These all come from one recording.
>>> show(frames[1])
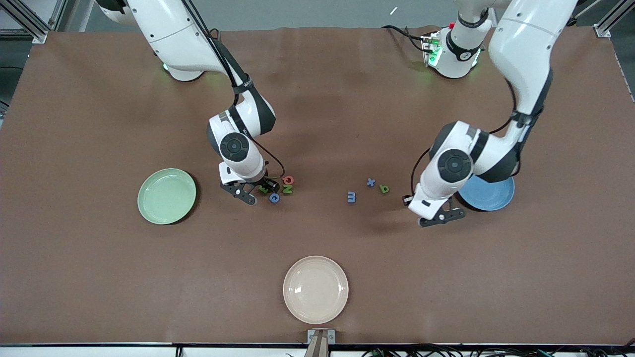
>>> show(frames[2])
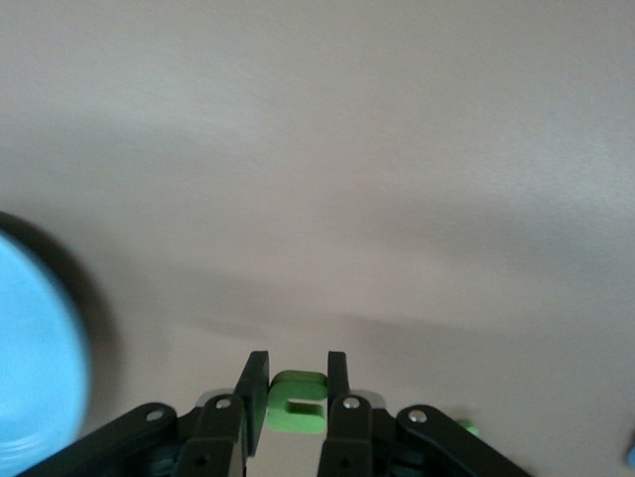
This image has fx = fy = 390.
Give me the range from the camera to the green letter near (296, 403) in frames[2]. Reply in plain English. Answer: Roughly 15.4 cm from the viewpoint.
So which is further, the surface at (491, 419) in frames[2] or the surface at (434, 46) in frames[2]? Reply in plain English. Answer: The farther one is the surface at (491, 419) in frames[2].
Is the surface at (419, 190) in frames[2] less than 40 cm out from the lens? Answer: Yes
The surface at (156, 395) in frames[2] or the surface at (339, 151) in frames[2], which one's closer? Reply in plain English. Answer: The surface at (339, 151) in frames[2] is nearer.
